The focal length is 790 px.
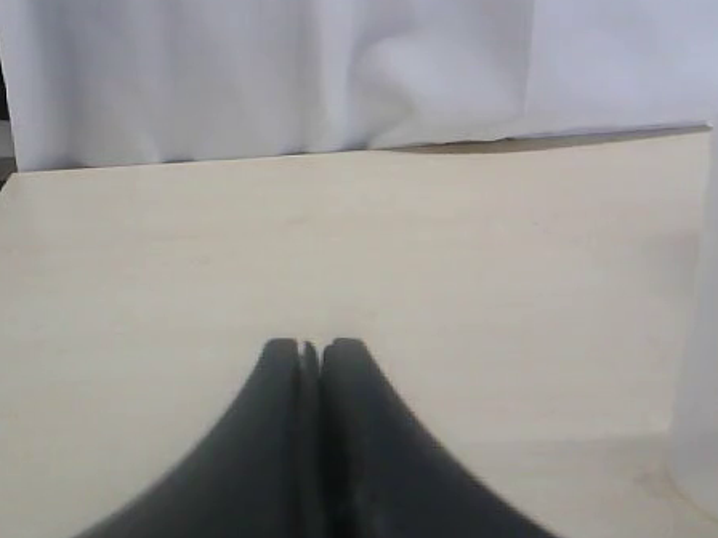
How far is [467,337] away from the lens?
449 millimetres

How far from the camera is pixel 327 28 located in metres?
0.60

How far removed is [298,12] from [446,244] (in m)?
0.22

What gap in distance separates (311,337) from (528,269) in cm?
15.2

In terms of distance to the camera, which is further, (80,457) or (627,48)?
(627,48)

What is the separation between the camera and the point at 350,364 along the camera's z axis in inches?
4.22

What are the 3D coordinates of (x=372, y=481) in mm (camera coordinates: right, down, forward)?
(1, 20, 78)

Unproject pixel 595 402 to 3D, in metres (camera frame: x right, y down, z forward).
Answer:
(0.116, 0.065, 0.400)

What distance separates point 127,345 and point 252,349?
0.239 ft

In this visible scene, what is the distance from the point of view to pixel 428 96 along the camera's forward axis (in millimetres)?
644

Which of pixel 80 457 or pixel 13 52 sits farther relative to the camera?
pixel 13 52

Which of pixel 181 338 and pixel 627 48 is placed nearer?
pixel 181 338

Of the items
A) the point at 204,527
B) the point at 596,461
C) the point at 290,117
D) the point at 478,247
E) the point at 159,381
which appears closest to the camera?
the point at 204,527

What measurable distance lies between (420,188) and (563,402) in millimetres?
255

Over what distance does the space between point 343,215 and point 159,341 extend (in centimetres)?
18.2

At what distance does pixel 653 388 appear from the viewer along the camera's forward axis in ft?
1.34

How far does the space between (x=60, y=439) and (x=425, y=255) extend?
0.834 feet

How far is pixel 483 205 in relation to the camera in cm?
58.9

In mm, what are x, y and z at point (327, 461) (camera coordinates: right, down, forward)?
(-4, 24, 102)

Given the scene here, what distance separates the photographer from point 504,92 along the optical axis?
652mm

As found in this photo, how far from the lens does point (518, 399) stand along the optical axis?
0.40 meters

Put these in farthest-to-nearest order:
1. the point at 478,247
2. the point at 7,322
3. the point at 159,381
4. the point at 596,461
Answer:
the point at 478,247 → the point at 7,322 → the point at 159,381 → the point at 596,461

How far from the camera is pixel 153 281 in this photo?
0.51m
